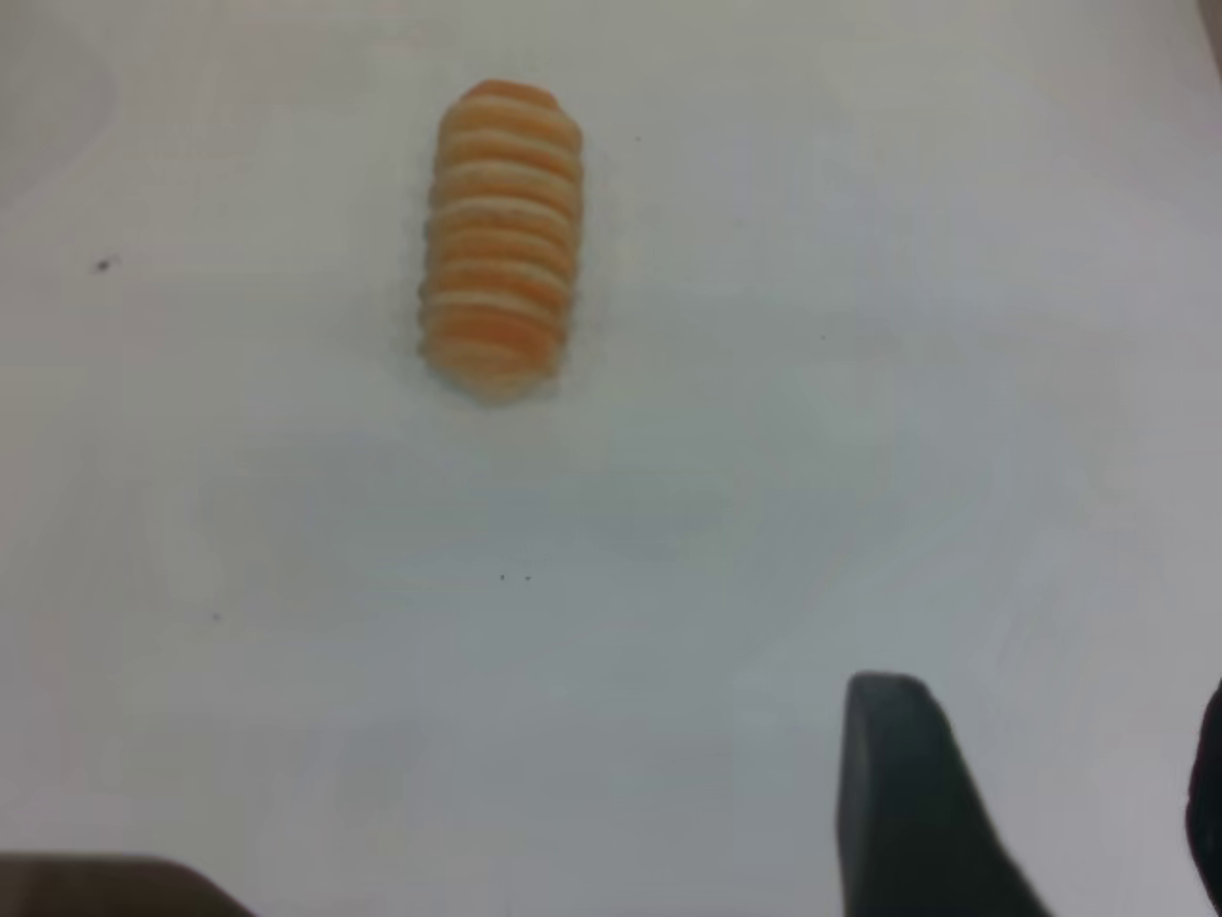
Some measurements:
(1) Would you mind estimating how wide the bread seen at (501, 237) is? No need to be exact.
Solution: My estimate is 6cm.
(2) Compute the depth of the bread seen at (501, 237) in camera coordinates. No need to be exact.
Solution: Estimated at 47cm.
